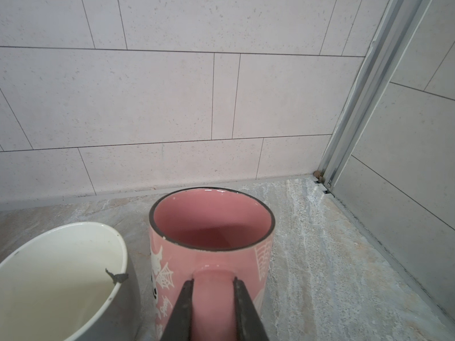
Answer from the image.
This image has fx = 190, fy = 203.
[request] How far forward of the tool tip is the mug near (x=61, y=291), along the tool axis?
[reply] 44 mm
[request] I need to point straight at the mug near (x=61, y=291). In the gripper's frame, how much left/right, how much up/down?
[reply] Left 124 mm, down 58 mm
